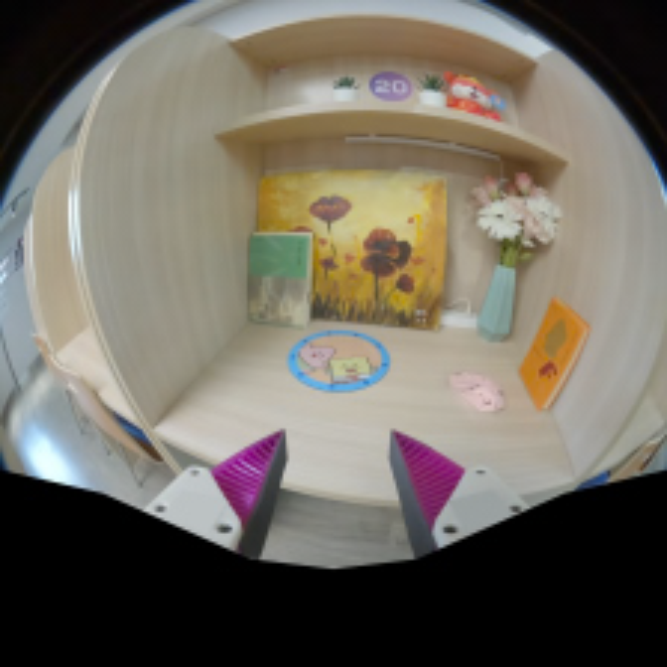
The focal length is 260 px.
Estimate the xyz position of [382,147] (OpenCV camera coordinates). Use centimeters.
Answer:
(12.6, -48.1, 54.1)

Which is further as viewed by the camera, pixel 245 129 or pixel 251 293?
pixel 251 293

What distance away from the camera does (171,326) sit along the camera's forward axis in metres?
0.413

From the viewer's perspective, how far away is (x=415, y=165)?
1.791 ft

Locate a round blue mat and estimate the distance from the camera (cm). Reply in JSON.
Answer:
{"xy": [308, 343], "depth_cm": 60.5}

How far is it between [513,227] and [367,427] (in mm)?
498

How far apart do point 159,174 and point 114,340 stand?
28.1cm

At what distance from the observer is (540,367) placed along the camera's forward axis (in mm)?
392

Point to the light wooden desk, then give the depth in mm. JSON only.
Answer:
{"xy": [239, 403], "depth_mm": 437}

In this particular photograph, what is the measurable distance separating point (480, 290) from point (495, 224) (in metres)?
0.263

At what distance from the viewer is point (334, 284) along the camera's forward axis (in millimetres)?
664

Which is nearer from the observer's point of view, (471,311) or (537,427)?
(537,427)

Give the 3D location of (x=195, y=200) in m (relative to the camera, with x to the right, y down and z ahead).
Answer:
(-0.273, -0.258, 0.409)

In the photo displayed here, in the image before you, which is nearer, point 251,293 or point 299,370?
point 299,370

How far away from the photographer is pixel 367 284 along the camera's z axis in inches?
25.30

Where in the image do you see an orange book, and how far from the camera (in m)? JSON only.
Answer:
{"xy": [555, 352], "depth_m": 0.349}

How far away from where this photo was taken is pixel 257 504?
0.262 ft

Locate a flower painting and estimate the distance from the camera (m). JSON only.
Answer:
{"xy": [358, 245], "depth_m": 0.618}

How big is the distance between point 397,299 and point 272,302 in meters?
0.322

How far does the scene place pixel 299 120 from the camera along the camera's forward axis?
0.391m

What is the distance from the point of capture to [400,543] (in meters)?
0.729
